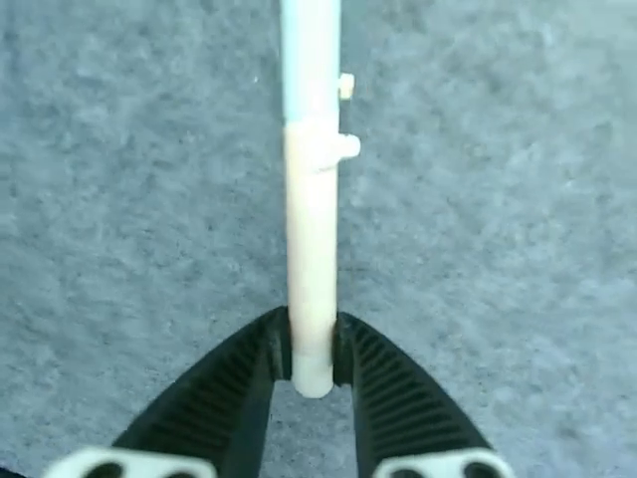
Does the spot at pixel (568, 272) or the pen seen at (310, 199) sit farther from the camera?
1) the spot at pixel (568, 272) 2) the pen seen at (310, 199)
Answer: 1
What's the distance to the spot at pixel (520, 76) from the camera position?
1) 54 mm 2) 116 mm 3) 25 mm 4) 11 mm
Answer: 2
Please tell me the depth of the spot at pixel (337, 268) as seen from the camera.
1) 49 mm 2) 145 mm 3) 29 mm 4) 85 mm
Answer: 2
Please tell me the depth of the spot at pixel (526, 318) as seen from the camera.
1) 40 mm 2) 151 mm 3) 78 mm
Answer: 2
Seen from the camera, which is farther off, the spot at pixel (273, 342) or the spot at pixel (607, 274)?
1) the spot at pixel (273, 342) 2) the spot at pixel (607, 274)
Answer: 2
